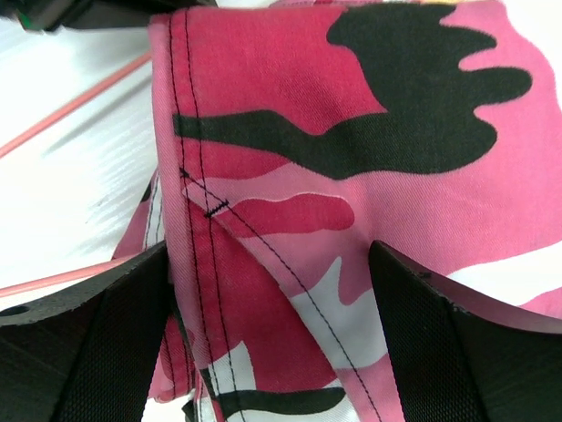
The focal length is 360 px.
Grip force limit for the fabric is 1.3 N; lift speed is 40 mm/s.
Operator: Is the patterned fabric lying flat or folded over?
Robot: The fabric is folded over.
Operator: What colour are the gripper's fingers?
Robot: Black
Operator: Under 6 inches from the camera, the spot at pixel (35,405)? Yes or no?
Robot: Yes.
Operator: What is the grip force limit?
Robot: 1.3 N
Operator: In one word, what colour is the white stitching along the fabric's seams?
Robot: Black
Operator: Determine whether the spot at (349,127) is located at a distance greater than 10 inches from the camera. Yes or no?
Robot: No.
